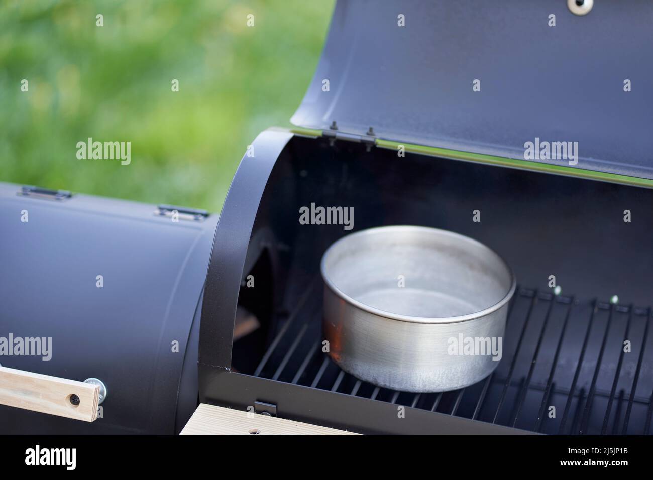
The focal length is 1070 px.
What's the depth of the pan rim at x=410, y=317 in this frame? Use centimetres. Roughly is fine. Approximately 103 centimetres.
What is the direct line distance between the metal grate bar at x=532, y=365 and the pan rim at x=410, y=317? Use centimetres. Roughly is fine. Approximately 19 centimetres.
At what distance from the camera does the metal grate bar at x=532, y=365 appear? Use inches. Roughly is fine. Approximately 45 inches.
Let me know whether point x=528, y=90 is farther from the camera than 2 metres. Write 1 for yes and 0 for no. 0
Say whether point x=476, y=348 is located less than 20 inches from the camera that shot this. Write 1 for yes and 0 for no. 0
